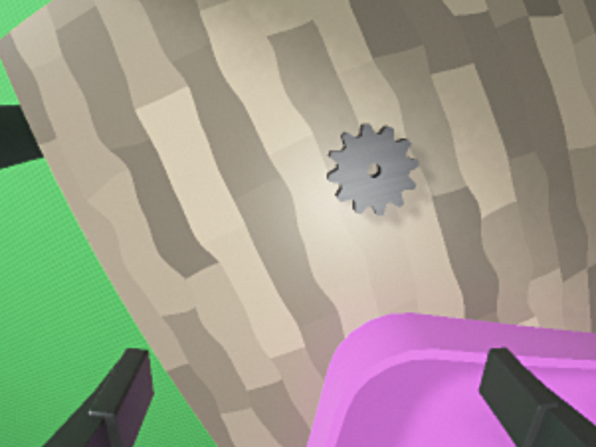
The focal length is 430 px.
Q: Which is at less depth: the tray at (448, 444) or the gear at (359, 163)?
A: The gear
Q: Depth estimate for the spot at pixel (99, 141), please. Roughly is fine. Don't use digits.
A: Twenty-one centimetres
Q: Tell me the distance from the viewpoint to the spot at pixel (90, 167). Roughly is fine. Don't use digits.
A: Twenty-one centimetres
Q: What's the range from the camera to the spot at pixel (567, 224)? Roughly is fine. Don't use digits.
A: Twenty-four centimetres
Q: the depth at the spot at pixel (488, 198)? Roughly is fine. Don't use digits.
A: Twenty-three centimetres
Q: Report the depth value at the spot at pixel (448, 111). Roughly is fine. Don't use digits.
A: Twenty-two centimetres
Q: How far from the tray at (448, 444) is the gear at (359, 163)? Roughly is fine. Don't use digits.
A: Twenty-one centimetres
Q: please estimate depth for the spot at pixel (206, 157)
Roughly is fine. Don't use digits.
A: Twenty-two centimetres
